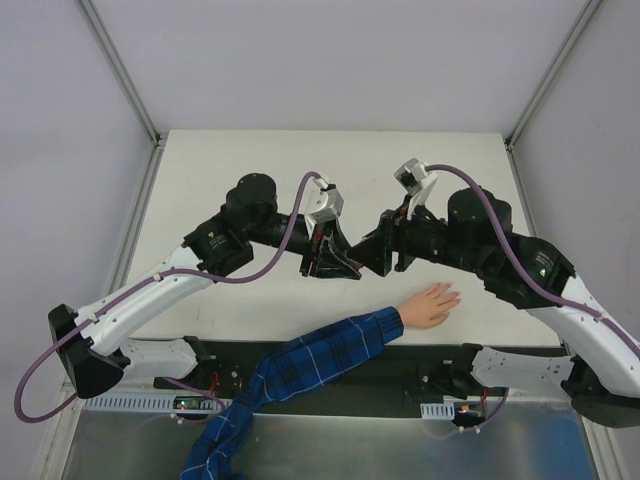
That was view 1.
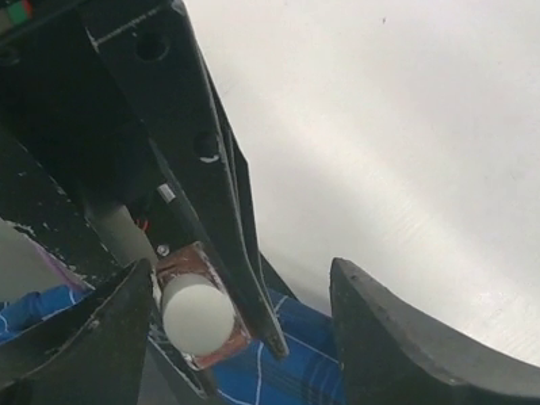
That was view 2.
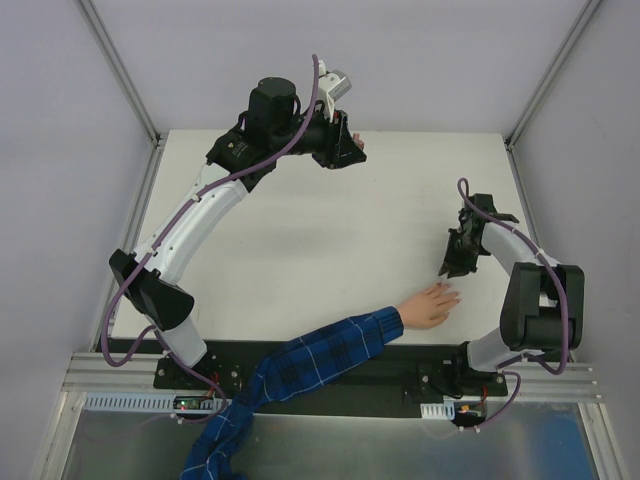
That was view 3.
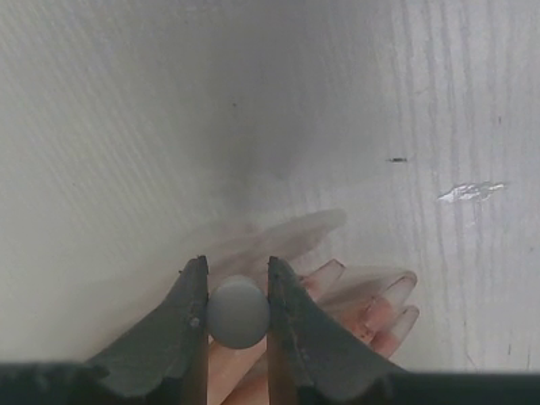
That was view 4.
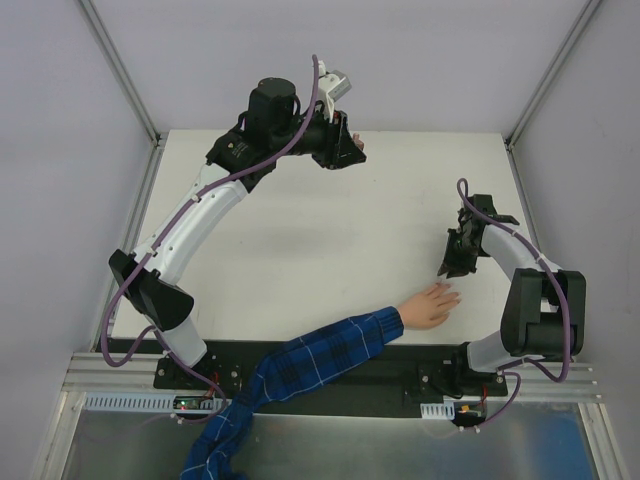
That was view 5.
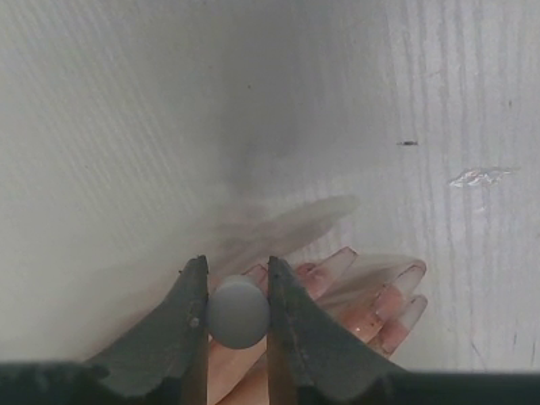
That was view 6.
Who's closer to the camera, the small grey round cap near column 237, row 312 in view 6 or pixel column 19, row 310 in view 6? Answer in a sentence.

The small grey round cap near column 237, row 312 in view 6 is closest.

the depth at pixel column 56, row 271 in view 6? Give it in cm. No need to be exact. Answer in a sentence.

The depth is 20 centimeters.

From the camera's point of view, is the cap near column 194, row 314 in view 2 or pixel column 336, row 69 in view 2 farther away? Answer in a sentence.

Pixel column 336, row 69 in view 2, it's more distant.

